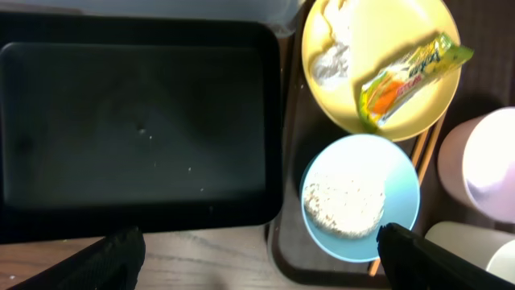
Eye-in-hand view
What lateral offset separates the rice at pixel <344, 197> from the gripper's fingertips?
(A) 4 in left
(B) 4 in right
(B) 4 in right
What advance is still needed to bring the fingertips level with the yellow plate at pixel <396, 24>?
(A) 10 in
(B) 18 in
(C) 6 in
(A) 10 in
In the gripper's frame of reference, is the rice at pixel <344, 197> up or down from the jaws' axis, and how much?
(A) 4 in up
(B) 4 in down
(B) 4 in down
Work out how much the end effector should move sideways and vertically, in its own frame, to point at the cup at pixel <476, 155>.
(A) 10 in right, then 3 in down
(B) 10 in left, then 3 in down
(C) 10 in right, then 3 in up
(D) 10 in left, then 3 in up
(A) 10 in right, then 3 in down
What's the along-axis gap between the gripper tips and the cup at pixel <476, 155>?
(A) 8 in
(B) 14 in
(A) 8 in
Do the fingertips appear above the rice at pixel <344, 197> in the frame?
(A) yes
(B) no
(B) no
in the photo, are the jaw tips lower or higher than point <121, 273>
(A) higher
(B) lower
(A) higher
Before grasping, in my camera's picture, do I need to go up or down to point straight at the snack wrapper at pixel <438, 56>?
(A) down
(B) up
(B) up
